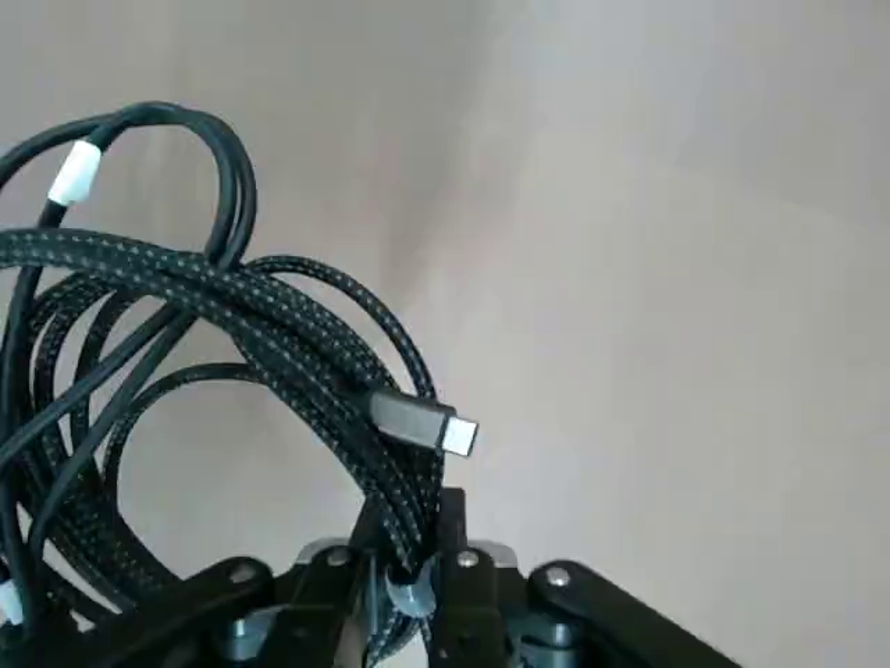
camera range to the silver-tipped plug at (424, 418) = 12 cm
